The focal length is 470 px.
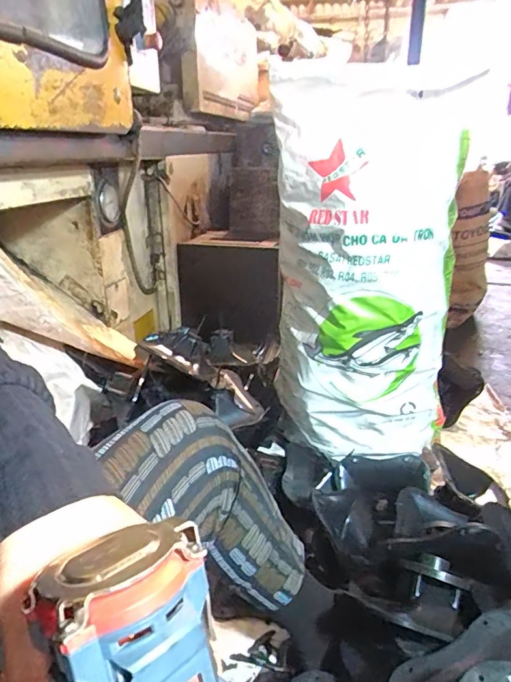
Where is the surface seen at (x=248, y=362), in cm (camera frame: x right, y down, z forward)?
(-1.8, 5.8, 125.8)

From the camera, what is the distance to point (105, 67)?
3.327 ft

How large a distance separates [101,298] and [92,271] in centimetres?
7.8

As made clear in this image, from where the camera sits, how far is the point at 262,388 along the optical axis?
125.9 cm

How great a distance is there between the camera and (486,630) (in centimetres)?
54.4

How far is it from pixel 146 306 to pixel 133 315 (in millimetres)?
112

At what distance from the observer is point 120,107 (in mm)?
1081

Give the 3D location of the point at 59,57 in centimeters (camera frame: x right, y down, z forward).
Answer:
(-35.0, -50.7, 83.9)

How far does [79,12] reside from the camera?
930 mm

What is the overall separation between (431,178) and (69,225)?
2.913ft

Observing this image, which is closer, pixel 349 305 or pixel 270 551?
pixel 270 551

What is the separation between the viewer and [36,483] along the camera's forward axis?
0.717 feet

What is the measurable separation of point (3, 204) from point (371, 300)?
0.730 m

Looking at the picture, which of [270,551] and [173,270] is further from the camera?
[173,270]

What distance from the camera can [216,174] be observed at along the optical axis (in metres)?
1.806

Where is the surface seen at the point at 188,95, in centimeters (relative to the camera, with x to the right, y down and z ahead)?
(-26.8, -98.4, 188.3)

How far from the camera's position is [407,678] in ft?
1.775

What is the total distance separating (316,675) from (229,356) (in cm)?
76.0

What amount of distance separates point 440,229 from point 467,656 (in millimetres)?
689

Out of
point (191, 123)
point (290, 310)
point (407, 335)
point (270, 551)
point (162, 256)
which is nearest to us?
point (270, 551)

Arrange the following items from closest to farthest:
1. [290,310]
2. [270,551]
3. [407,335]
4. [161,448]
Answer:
[161,448] < [270,551] < [407,335] < [290,310]

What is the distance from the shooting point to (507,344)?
6.318 ft
